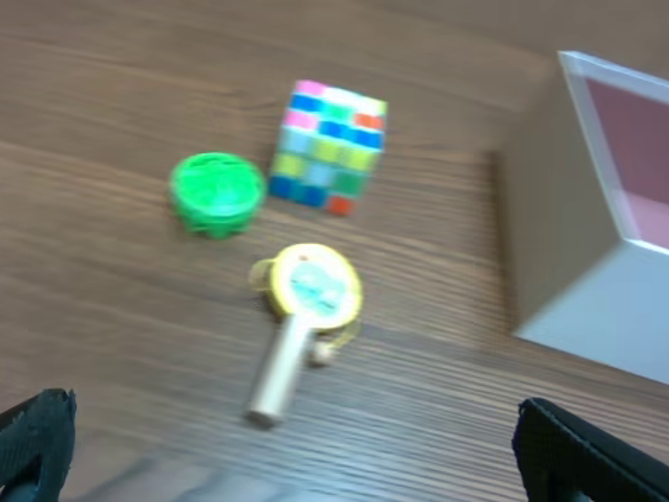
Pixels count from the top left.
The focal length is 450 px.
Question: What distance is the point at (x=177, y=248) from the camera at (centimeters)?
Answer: 25.2 centimeters

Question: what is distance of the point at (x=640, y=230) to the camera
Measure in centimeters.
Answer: 37.9 centimeters

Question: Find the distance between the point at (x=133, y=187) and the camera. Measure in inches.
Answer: 10.7 inches

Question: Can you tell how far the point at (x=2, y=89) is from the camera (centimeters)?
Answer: 29.3 centimeters

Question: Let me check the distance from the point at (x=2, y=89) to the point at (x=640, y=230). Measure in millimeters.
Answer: 490 millimeters

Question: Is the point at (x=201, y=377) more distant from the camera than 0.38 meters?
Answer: No

